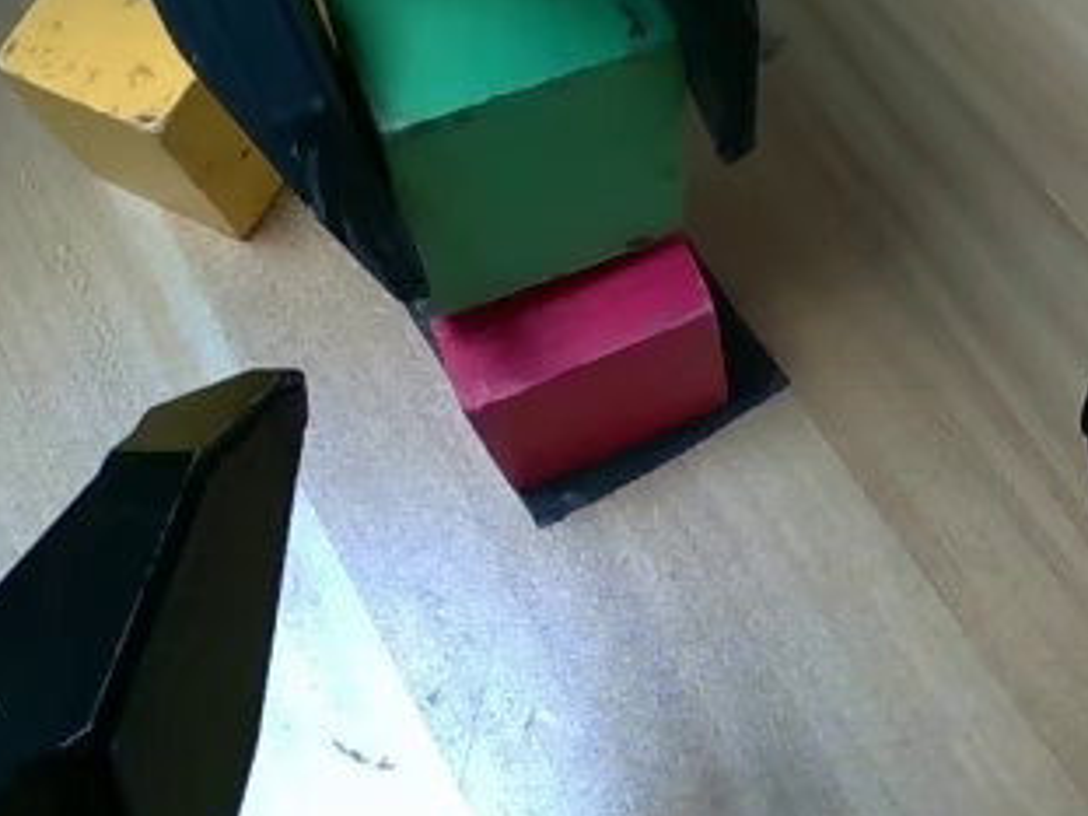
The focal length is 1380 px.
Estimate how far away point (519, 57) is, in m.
0.176
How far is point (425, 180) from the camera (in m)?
0.180
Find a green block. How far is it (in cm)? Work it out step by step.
Location: (495, 64)
Endpoints: (371, 124), (670, 23)
Size in the image = √((670 − 371)² + (124 − 23)²) = 316 px
True size ≈ 4.2 cm
Distance from the camera = focal length × true size ÷ size in the image = 1380 × 4.2 ÷ 316 = 18.3 cm
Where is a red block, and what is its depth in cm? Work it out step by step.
Location: (589, 351)
Endpoints: (467, 410), (717, 321)
Size in the image = √((717 − 467)² + (410 − 321)²) = 265 px
True size ≈ 3.9 cm
Distance from the camera = focal length × true size ÷ size in the image = 1380 × 3.9 ÷ 265 = 20.3 cm
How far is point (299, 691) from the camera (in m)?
0.230
